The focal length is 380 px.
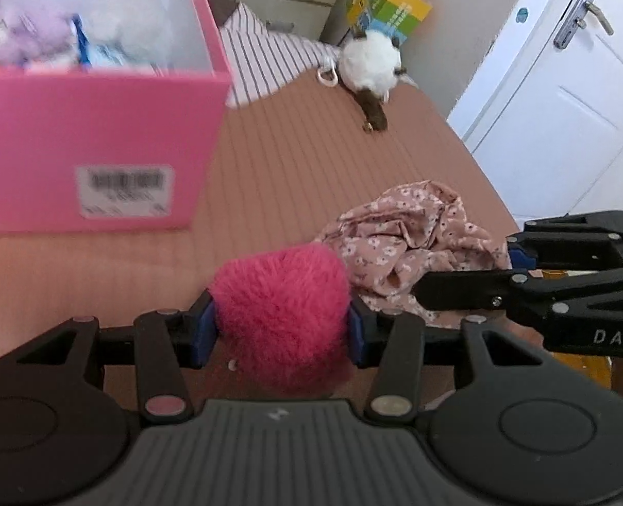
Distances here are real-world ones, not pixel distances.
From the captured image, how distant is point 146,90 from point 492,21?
2.545 ft

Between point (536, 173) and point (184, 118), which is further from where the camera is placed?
point (536, 173)

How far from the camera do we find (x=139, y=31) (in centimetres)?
25.1

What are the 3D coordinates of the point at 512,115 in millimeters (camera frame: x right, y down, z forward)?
(506, -322, 813)

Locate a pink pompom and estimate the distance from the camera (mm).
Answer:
(282, 319), 127 mm

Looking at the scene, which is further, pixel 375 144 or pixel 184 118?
pixel 375 144

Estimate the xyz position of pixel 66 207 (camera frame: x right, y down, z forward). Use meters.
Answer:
(-0.128, -0.021, 0.172)

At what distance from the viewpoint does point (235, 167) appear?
0.28 metres

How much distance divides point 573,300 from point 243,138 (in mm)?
264

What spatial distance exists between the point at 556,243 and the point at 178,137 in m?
0.21

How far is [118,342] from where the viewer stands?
8.8 cm

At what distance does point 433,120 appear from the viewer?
465mm

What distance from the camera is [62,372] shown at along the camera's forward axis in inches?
2.44

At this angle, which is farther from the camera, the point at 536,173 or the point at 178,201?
the point at 536,173

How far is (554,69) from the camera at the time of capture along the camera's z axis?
714 millimetres

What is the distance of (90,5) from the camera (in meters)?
0.29

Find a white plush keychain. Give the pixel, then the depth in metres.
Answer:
[369, 64], 0.389 metres

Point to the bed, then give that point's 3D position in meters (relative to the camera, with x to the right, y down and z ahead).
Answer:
(297, 154), at (-0.011, -0.082, 0.314)

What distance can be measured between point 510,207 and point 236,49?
1.10 metres

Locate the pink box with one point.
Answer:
(54,134)

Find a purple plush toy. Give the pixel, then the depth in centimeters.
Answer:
(13, 37), 19.9 centimeters

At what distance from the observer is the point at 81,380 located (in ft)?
0.20
